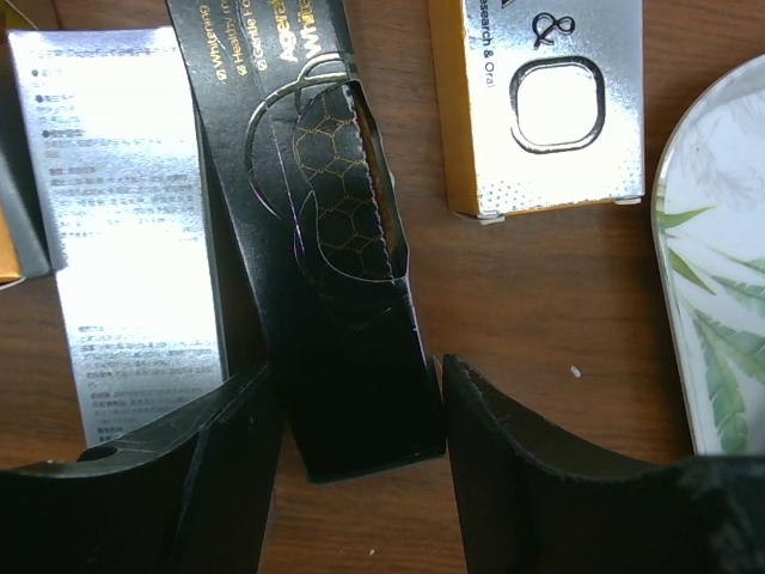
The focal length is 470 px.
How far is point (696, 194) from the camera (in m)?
0.164
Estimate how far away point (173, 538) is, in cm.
7.1
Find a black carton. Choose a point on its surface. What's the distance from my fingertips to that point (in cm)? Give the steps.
Where the fingertips would meet: at (364, 368), depth ~ 14.8 cm
Black carton: at (291, 132), depth ~ 10.6 cm
Ahead = object depth - fingertip depth = 10.6 - 14.8 = -4.2 cm
Right of the fingertips ~ -1.4 cm
Down from the fingertips ~ -6.1 cm
Straight-line distance = sqrt(ahead**2 + right**2 + down**2) = sqrt((-4.2)**2 + (-1.4)**2 + (-6.1)**2) = 7.5 cm
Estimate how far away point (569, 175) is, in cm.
12.5
